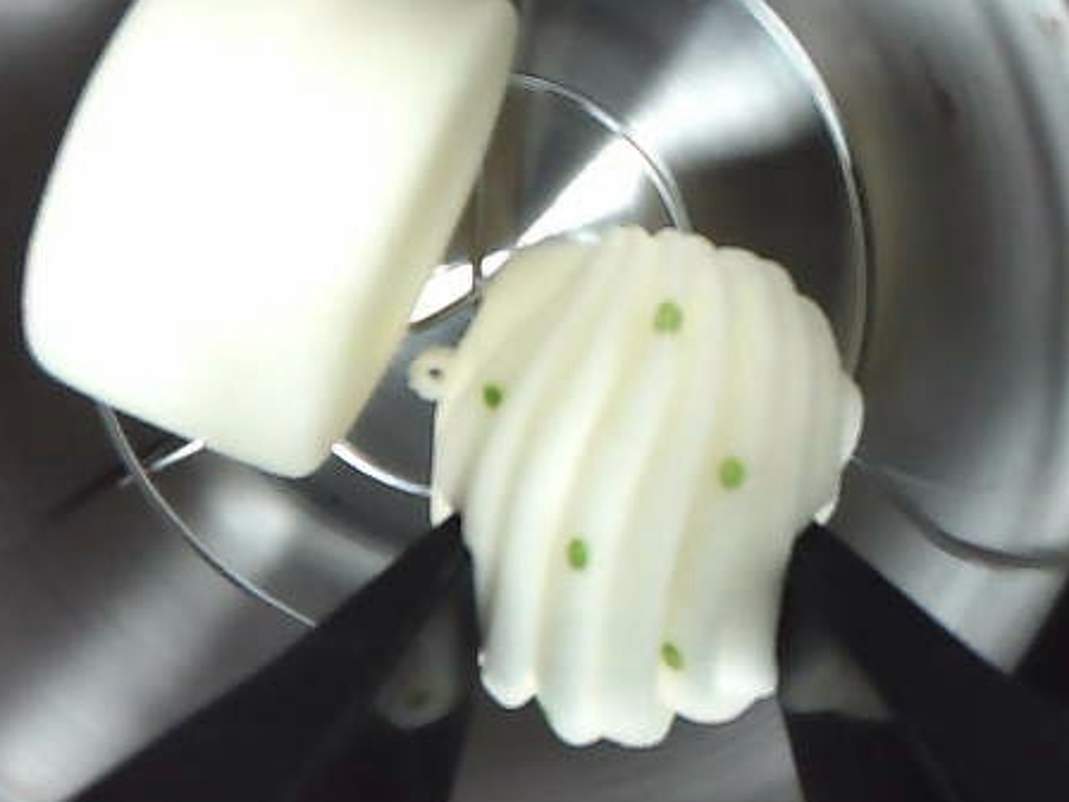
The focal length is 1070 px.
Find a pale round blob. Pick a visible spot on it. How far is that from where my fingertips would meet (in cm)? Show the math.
Where the fingertips would meet: at (628, 538), depth ≈ 12.3 cm
Pale round blob: at (645, 397), depth ≈ 10.9 cm
Ahead = object depth - fingertip depth = 10.9 - 12.3 = -1.4 cm
Right of the fingertips ≈ 0.2 cm
Down from the fingertips ≈ -1.8 cm
Total distance = √(ahead² + right² + down²) = √((-1.4)² + 0.2² + (-1.8)²) = 2.3 cm
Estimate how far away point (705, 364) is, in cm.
11.1
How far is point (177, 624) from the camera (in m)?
0.162
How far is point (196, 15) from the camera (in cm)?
10.4
